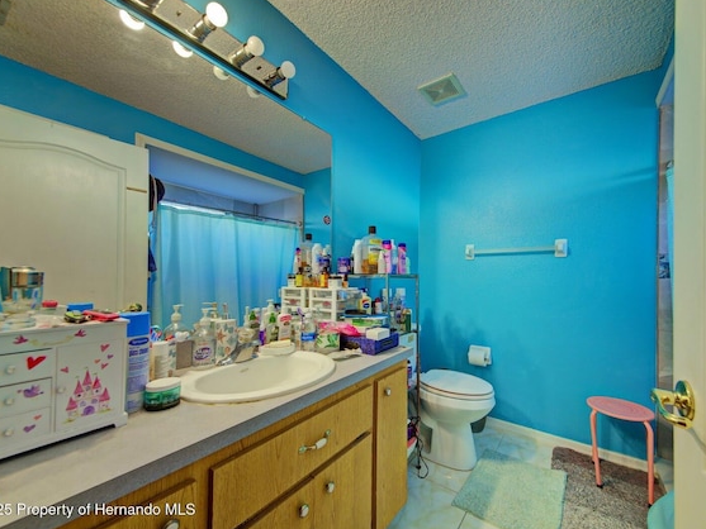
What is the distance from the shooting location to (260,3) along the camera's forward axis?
1.29 meters

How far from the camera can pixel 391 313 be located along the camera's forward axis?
1615 millimetres

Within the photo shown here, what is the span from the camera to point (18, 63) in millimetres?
763

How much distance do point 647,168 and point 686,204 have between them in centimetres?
155

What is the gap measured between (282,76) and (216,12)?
1.04 ft

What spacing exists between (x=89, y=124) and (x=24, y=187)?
0.81 ft

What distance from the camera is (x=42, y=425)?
0.54 meters

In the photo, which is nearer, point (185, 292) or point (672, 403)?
point (672, 403)

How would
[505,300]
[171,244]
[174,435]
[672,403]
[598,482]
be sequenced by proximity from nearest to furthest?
1. [672,403]
2. [174,435]
3. [171,244]
4. [598,482]
5. [505,300]

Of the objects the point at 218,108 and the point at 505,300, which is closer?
the point at 218,108

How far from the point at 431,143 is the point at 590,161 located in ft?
3.70

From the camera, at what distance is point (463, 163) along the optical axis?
84.3 inches

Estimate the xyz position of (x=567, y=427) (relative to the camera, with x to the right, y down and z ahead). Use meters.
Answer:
(1.39, 1.05, 1.69)

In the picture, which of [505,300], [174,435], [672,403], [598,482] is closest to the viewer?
[672,403]

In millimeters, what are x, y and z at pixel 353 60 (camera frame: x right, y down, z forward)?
(11, -1196, 1608)

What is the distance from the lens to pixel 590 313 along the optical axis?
1635 millimetres

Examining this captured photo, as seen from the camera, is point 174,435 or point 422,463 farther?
point 422,463

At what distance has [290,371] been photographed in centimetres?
109

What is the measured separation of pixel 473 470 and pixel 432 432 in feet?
0.92

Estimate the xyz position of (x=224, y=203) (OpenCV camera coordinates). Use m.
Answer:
(-0.52, -0.26, 1.18)

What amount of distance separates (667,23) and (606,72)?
0.31m

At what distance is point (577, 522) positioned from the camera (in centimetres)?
117

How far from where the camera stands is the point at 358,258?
1586mm
